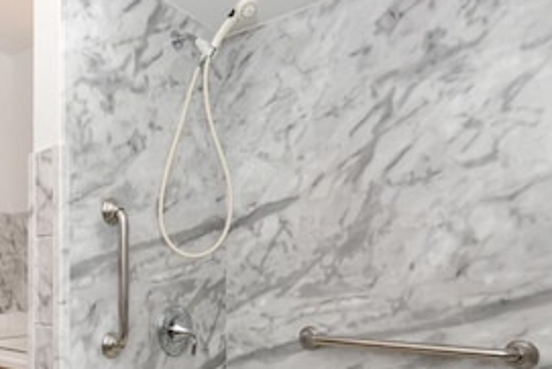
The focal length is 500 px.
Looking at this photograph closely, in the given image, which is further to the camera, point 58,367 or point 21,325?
point 21,325

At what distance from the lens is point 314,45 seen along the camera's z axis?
6.17 feet

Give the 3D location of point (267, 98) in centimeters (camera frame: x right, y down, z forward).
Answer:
(-5, -29, 193)

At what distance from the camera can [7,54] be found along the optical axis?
2876mm

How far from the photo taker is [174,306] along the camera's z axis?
5.28 ft

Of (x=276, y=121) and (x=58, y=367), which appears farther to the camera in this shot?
(x=276, y=121)

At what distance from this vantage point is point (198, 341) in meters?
1.70

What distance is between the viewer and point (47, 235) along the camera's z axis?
50.6 inches

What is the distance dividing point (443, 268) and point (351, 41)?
0.77 m

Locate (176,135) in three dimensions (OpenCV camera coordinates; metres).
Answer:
(-0.33, -0.15, 1.64)

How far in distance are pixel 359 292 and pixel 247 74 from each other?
89 cm

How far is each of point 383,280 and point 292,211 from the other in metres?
0.39

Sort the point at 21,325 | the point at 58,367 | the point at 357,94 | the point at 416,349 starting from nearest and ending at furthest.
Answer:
the point at 58,367 < the point at 416,349 < the point at 357,94 < the point at 21,325

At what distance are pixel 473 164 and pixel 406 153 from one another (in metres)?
0.18

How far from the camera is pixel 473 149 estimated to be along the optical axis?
1.59 m

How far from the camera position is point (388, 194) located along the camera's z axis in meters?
1.67

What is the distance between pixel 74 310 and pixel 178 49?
0.97 m

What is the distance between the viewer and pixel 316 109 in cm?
183

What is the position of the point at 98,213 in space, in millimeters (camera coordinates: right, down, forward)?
(-512, 83, 1388)

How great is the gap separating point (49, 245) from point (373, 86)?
110 cm

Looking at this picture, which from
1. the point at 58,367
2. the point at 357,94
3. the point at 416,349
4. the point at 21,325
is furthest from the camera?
the point at 21,325

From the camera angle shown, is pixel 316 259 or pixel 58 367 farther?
pixel 316 259

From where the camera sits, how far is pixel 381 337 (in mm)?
1602
